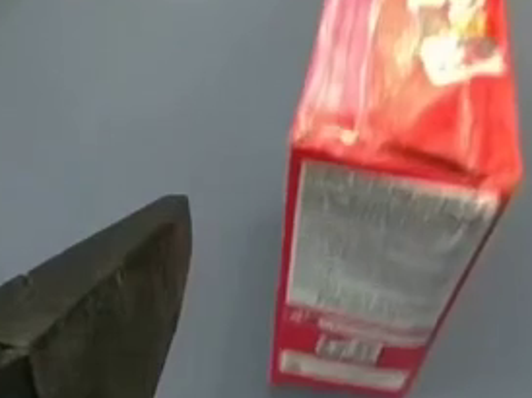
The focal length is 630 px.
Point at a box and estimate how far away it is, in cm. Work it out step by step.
Pixel: (404, 173)
Edges: (291, 154), (518, 184)
Size in the image = √((518 - 291)² + (184 - 154)²) = 229 px
Physical size ≈ 4.1 cm
Distance from the camera = focal length × physical size / size in the image = 630 × 4.1 / 229 = 11.3 cm
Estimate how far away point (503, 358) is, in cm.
20.9
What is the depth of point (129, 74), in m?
0.286
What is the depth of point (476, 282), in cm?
22.7
